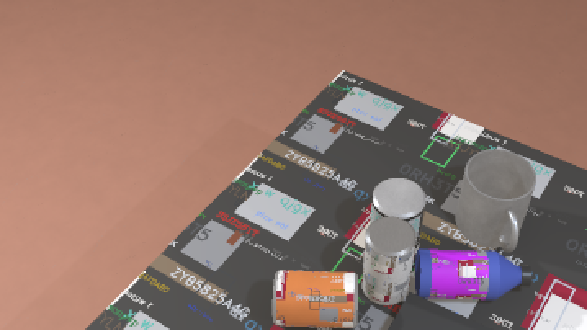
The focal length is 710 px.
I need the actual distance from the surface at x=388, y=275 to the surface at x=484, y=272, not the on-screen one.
around 5.2 inches
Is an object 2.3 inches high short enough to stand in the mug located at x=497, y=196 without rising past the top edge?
yes
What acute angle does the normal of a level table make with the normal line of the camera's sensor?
around 44°
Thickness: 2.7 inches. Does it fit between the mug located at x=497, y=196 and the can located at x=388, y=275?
yes
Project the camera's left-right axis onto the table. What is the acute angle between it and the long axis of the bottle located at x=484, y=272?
around 3°
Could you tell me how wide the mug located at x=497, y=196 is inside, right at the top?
around 3.7 inches
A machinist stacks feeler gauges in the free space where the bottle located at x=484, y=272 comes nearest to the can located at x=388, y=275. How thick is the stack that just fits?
around 0.4 inches
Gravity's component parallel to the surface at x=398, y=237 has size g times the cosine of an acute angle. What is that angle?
around 90°
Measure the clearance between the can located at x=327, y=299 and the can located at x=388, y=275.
around 0.4 inches
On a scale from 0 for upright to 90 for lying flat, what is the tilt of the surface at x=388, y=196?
around 90°
